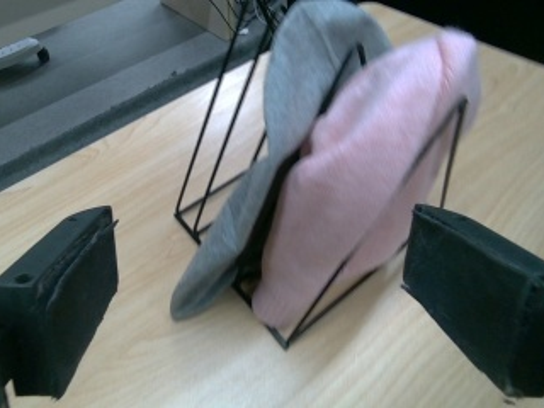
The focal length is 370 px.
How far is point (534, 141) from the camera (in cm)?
38.5
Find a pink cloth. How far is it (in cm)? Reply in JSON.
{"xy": [354, 184], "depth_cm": 16.8}
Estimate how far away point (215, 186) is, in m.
0.380
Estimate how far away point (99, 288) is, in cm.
8.6
